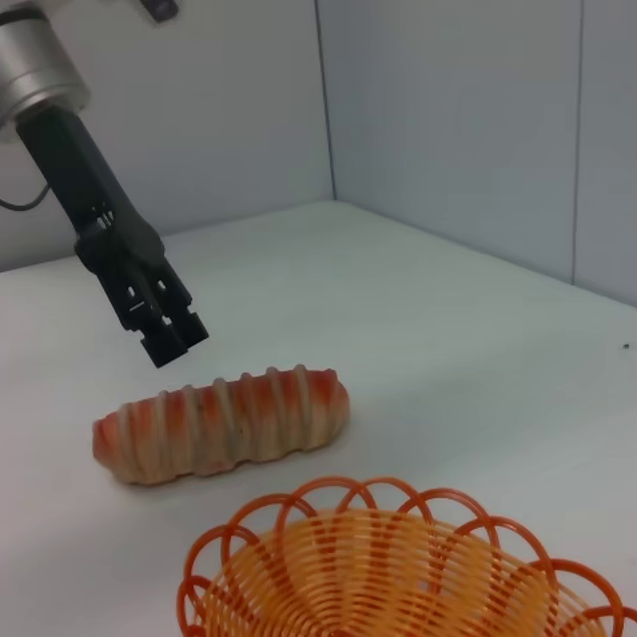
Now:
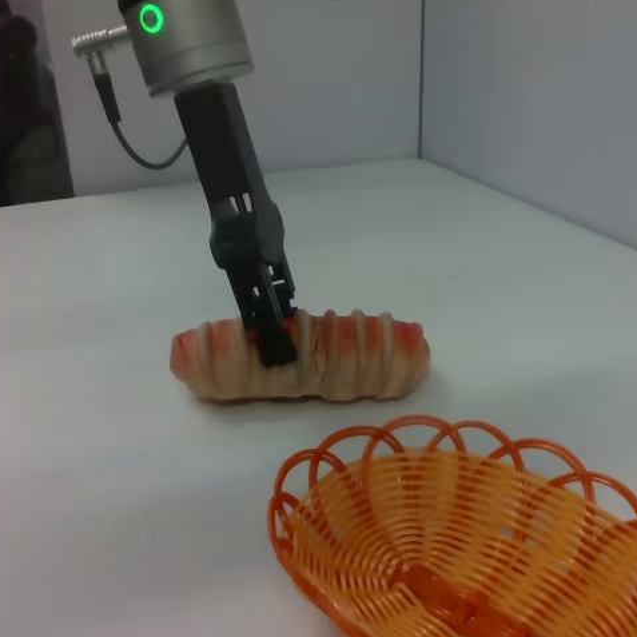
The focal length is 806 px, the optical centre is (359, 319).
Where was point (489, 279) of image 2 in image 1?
[405, 319]
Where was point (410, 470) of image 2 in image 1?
[324, 533]
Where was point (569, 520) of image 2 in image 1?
[478, 567]
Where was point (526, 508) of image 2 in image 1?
[438, 559]
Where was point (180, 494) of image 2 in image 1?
[99, 583]
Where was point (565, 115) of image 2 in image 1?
[464, 150]
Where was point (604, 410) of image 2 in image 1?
[517, 443]
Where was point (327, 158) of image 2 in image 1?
[243, 208]
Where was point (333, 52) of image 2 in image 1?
[236, 105]
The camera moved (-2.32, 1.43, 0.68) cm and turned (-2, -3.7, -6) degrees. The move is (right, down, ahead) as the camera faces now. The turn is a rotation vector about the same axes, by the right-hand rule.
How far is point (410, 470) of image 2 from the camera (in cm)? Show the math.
Same point in image 1: (324, 533)
Lens distortion: small
Without the rotation = (324, 533) rotated by (2, 3.7, 6) degrees = (356, 501)
Shift in x = 356 − 410 = -54 px
Pixels from centre = 356 − 359 = -3 px
Depth = (focal length × move right − pixels from centre × move ahead) / shift = (806 × (-2.32) − (-3) × 0.68) / (-54) = (-1869.92 − (-2.04)) / (-54) = -1867.88 / (-54) = 34.6 cm
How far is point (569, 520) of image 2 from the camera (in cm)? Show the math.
Same point in image 1: (478, 567)
Lens distortion: small
Without the rotation = (478, 567) rotated by (2, 3.7, 6) degrees = (505, 553)
Shift in x = 505 − 569 = -64 px
Pixels from centre = 505 − 359 = 146 px
Depth = (focal length × move right − pixels from centre × move ahead) / shift = (806 × (-2.32) − 146 × 0.68) / (-64) = (-1869.92 − 99.28) / (-64) = -1969.2 / (-64) = 30.8 cm
